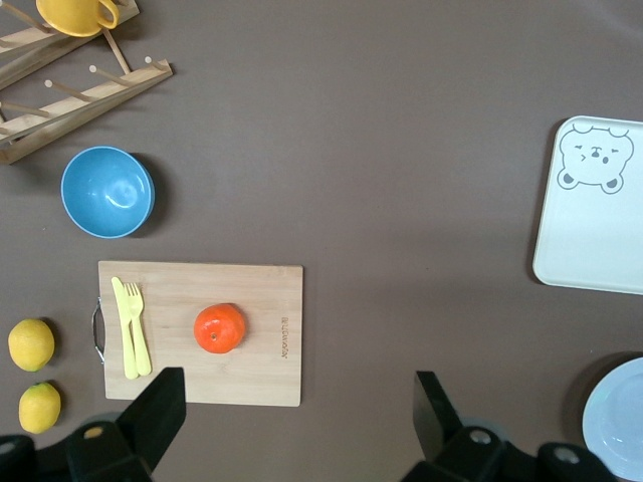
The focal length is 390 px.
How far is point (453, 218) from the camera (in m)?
0.619
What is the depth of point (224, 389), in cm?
65.0
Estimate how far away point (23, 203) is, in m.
0.623
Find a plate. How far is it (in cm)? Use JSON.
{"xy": [613, 416], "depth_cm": 64.6}
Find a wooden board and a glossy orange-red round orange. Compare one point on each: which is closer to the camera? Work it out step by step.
Wooden board: pixel (259, 374), depth ≈ 64.5 cm
Glossy orange-red round orange: pixel (219, 325), depth ≈ 57.9 cm
Depths: 57.9 < 64.5
Answer: glossy orange-red round orange
